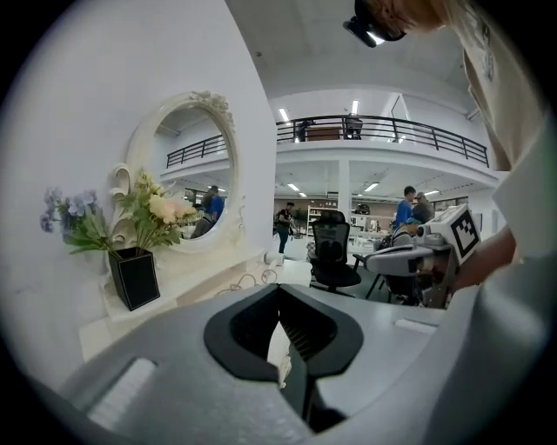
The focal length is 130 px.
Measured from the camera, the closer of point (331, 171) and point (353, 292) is point (353, 292).
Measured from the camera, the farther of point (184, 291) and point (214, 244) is point (214, 244).
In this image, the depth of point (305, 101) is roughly 3.81 meters.
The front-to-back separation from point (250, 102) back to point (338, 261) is 0.95 meters.
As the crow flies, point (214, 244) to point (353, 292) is 2.09 meters.
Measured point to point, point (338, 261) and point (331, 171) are 2.90 meters apart.
